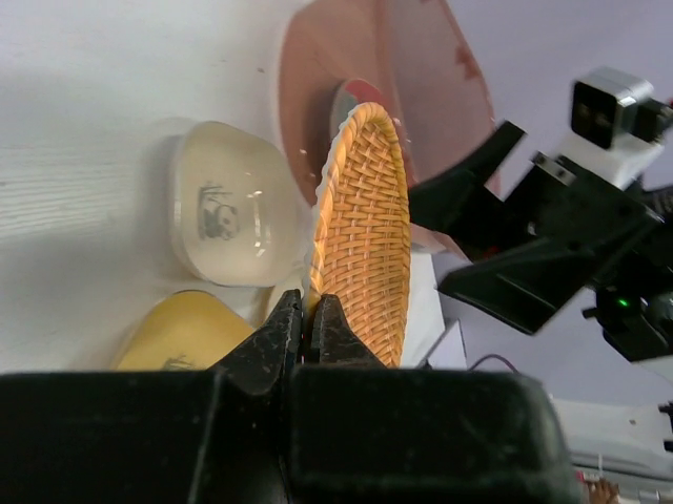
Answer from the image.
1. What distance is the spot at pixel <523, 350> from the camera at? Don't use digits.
Thirty-four inches
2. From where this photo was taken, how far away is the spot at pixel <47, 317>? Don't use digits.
Ten inches
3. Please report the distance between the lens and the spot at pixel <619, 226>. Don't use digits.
Nine inches
